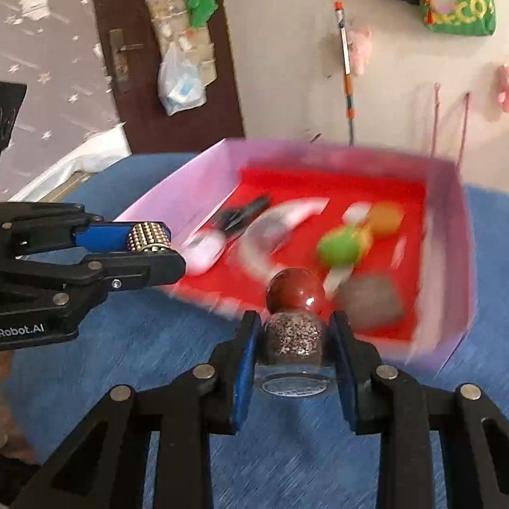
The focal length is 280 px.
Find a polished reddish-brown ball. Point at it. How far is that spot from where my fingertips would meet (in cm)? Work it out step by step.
Where the fingertips would meet: pixel (295, 325), depth ≈ 12.9 cm
Polished reddish-brown ball: pixel (293, 288), depth ≈ 11.9 cm
Forward = object depth − fingertip depth = 11.9 − 12.9 = -1.0 cm
Right of the fingertips ≈ -0.1 cm
Down from the fingertips ≈ -1.9 cm
Total distance = √(forward² + right² + down²) = √((-1.0)² + (-0.1)² + (-1.9)²) = 2.1 cm
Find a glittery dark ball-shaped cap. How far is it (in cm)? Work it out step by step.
Location: (293, 334)
Edges: (264, 337), (323, 337)
Apparent size = 323 − 264 = 59 px
Actual size ≈ 2.3 cm
Distance = focal length × actual size ÷ apparent size = 280 × 2.3 ÷ 59 = 10.9 cm
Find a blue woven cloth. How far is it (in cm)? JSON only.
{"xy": [293, 436], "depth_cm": 15.3}
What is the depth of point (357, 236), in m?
0.239
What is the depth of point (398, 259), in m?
0.256
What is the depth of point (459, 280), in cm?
17.6
